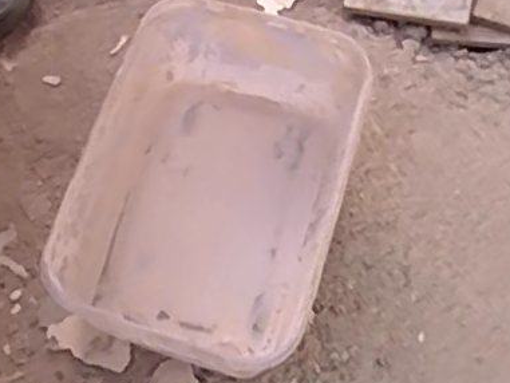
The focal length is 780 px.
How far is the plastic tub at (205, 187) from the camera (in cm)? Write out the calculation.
Opposite edges: (269, 14), (156, 352)
Real span: about 20.5 cm
Span in pixels = sqrt((269 - 156)^2 + (352 - 14)^2) = 356 px
Depth = focal length * real span / span in pixels = 780 * 20.5 / 356 = 44.9 cm
